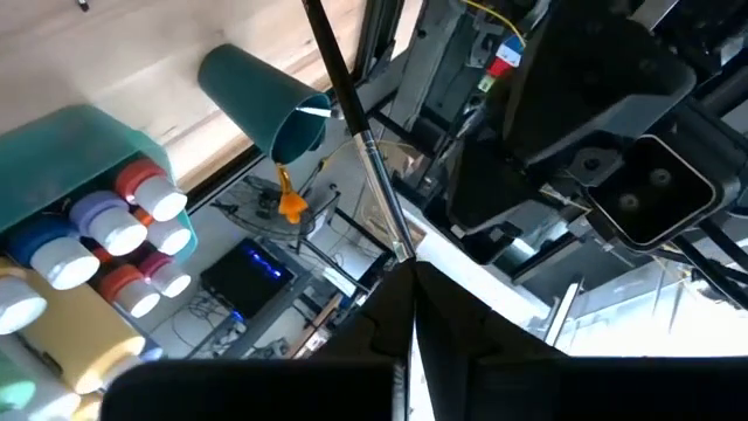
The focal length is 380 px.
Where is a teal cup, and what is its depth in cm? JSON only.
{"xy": [255, 92], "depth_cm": 33.1}
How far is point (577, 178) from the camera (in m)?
0.19
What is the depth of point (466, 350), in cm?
6.0
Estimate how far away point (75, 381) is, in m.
0.25
